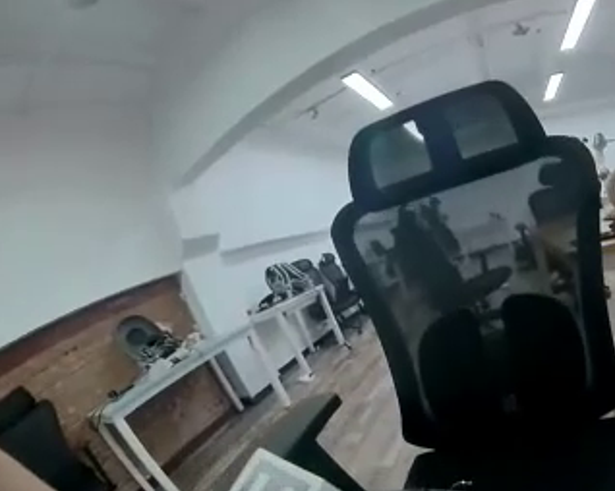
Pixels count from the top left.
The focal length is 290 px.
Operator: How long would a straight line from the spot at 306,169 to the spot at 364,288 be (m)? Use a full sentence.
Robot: The segment joining the spot at 306,169 and the spot at 364,288 has a length of 4.659 meters.
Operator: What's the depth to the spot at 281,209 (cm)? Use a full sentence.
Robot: Seen from the camera, the spot at 281,209 lies at a depth of 419.9 centimeters.
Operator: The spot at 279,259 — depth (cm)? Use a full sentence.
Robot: Measured from the camera, the spot at 279,259 is 385.9 centimeters away.
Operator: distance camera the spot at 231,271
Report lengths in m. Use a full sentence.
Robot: The depth of the spot at 231,271 is 3.213 meters.
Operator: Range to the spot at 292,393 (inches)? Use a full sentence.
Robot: The z-distance from the camera to the spot at 292,393 is 91.8 inches.
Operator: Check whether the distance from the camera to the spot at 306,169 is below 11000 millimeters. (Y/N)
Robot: Y
